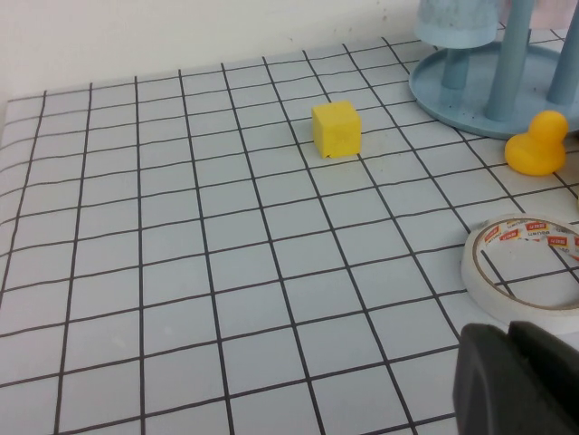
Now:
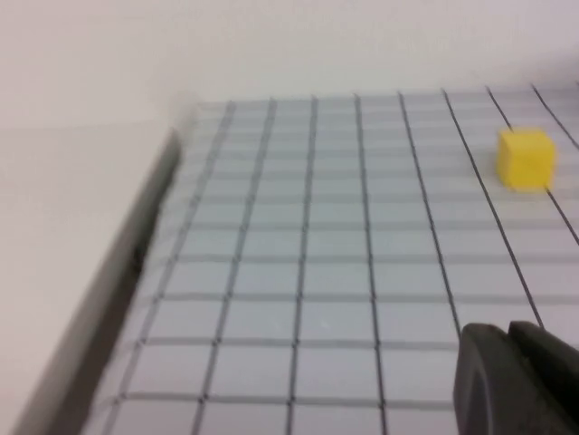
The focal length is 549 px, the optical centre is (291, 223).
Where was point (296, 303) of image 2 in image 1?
[138, 311]
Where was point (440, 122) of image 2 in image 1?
[262, 95]
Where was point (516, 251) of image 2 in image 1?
[335, 221]
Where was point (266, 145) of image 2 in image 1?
[90, 139]
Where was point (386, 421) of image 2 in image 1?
[231, 411]
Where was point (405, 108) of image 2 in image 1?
[229, 82]
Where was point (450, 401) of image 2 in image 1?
[285, 379]
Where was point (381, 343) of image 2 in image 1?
[222, 336]
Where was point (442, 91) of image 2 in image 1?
[263, 59]
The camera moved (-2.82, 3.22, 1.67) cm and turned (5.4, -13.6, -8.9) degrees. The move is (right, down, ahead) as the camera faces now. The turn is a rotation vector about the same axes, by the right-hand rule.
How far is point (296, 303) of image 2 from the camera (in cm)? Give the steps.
In image 1: (138, 311)
Lens distortion: small
Without the rotation = (138, 311) rotated by (-5.4, 13.6, 8.9) degrees = (255, 346)
Parallax in y = 346 − 303 = 43 px
Pixels from centre = 346 − 223 = 123 px
Depth = (focal length × move down − pixels from centre × move ahead) ÷ parallax = (549 × 3.22 − 123 × 1.67) ÷ 43 = (1767.78 − 205.41) ÷ 43 = 1562.37 ÷ 43 = 36.3 cm
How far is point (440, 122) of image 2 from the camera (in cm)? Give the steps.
In image 1: (262, 95)
Lens distortion: small
Without the rotation = (262, 95) rotated by (-5.4, 13.6, 8.9) degrees = (409, 154)
Parallax in y = 154 − 122 = 32 px
Pixels from centre = 154 − 223 = -69 px
Depth = (focal length × move down − pixels from centre × move ahead) ÷ parallax = (549 × 3.22 − (-69) × 1.67) ÷ 32 = (1767.78 − (-115.23)) ÷ 32 = 1883.01 ÷ 32 = 58.8 cm
